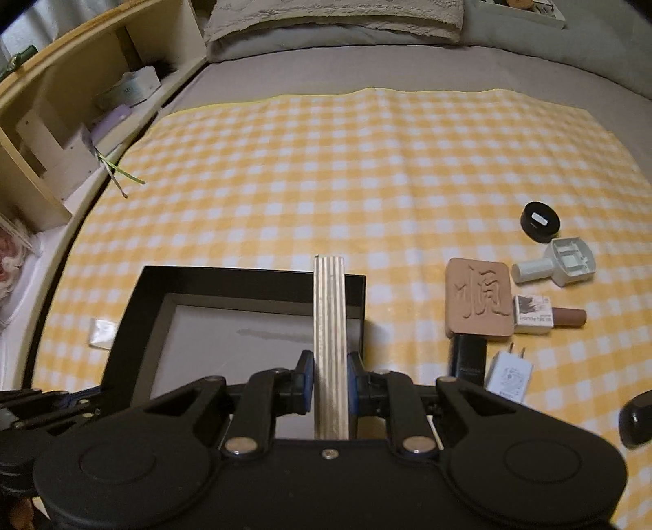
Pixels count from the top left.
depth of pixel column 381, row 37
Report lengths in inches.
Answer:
roughly 24.6 in
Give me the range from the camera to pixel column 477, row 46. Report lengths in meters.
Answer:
roughly 0.604 m
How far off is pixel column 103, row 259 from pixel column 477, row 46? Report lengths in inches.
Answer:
roughly 40.3 in
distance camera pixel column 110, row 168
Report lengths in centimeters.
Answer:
roughly 43.8 cm
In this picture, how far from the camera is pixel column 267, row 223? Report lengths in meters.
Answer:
roughly 0.348 m
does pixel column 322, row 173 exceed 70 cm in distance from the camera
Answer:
no
